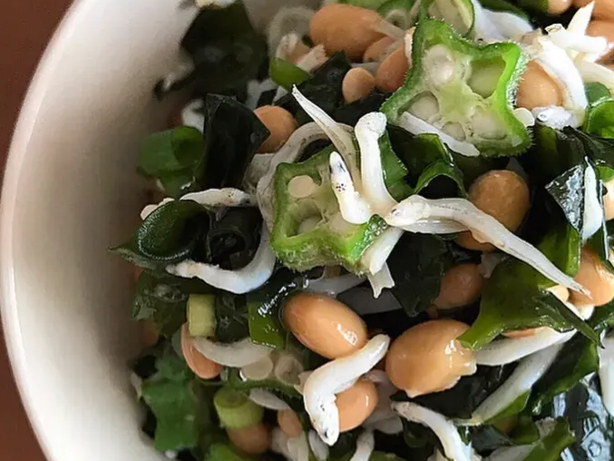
From the lens, the green vegetable piece near (462, 89) is about 0.169 m away.
A straight line from the spot at (445, 171) to the green vegetable piece near (462, 89) would be 0.011 m long.
The straight-line distance between the spot at (47, 302) and the spot at (532, 303) is 0.064 m.
The spot at (445, 171) appears at a camera distance of 0.166 m.
In this image, the depth of the spot at (532, 303) is roughly 0.168 m.
The estimated depth of the spot at (595, 226) from the camera is 0.171 m.
